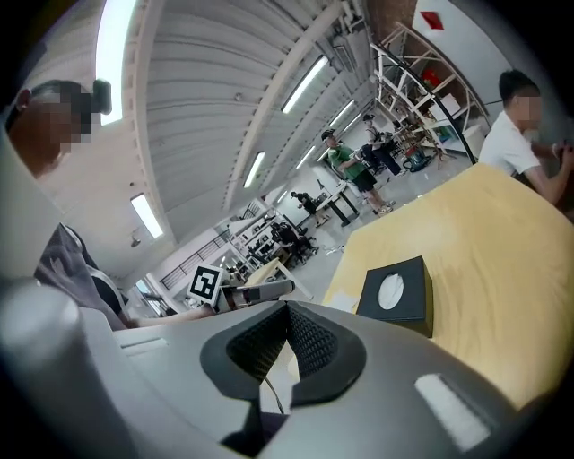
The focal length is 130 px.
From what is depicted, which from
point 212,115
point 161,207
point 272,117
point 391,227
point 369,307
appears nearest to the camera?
point 369,307

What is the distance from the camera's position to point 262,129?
2403 millimetres

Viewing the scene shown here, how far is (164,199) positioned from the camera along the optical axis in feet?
6.660

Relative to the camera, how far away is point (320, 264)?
256.2cm

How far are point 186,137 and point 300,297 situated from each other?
3.065 metres

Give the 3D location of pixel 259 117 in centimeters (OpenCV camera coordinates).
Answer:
(-50.8, -217.0, 207.8)

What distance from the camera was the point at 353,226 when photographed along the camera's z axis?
2714 mm

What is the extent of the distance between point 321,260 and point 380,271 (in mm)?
2511

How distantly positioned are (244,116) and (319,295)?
10.517ft

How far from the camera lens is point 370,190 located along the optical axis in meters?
2.002

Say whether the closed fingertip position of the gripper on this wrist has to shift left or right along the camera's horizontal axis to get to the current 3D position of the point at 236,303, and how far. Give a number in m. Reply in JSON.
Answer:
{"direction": "left", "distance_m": 0.084}

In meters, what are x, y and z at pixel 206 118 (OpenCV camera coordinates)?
(-1.175, -1.682, 1.470)

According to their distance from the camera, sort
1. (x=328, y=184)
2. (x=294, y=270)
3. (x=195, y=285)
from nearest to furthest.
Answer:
(x=195, y=285)
(x=294, y=270)
(x=328, y=184)

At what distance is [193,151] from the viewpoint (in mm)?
1783

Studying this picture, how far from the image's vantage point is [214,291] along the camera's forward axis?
0.686 ft

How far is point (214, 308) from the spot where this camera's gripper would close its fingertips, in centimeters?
16.6

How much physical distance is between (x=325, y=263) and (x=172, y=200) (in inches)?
128.72

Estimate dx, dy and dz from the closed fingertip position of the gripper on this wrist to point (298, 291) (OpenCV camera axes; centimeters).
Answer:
(21.7, 102.0, 224.6)

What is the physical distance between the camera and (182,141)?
4.835 feet

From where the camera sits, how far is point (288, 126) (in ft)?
10.361

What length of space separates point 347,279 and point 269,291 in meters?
0.286

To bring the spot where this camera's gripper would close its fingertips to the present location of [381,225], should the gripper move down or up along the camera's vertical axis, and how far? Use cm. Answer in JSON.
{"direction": "up", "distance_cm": 8.3}

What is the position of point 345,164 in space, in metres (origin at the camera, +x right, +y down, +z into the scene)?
(0.921, -1.070, 1.888)

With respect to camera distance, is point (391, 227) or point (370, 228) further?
point (370, 228)

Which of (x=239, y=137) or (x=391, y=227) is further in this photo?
(x=239, y=137)

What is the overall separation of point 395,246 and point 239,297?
1.390 feet
